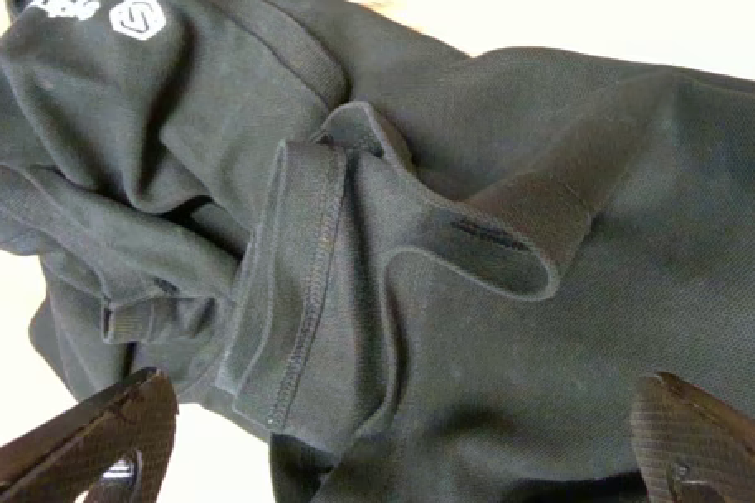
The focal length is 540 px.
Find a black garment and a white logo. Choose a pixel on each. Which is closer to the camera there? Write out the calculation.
Black garment: pixel (404, 235), depth ≈ 17.1 cm
White logo: pixel (136, 15), depth ≈ 19.7 cm
Depths: 17.1 < 19.7
Closer: black garment
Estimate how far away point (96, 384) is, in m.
0.244
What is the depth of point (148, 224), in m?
0.212
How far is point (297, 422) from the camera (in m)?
0.187
